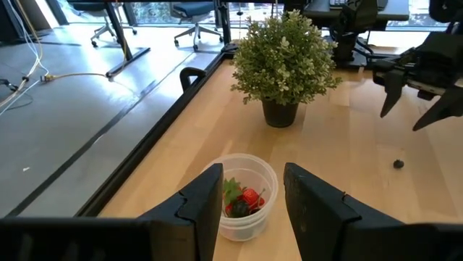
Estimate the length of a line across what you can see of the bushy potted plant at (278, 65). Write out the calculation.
True span ~ 17.0 cm
Edge pixels: (244, 102), (316, 26)
Apparent span = sqrt((316 - 244)**2 + (102 - 26)**2) = 105 px
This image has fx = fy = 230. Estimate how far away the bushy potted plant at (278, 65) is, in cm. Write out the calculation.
Depth = focal length * true span / apparent span = 230 * 17.0 / 105 = 37.2 cm
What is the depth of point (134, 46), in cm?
317.6
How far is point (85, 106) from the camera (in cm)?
219.0
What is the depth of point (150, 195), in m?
0.398
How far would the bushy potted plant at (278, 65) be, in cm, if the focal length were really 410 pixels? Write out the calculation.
Depth = focal length * true span / apparent span = 410 * 17.0 / 105 = 66.4 cm
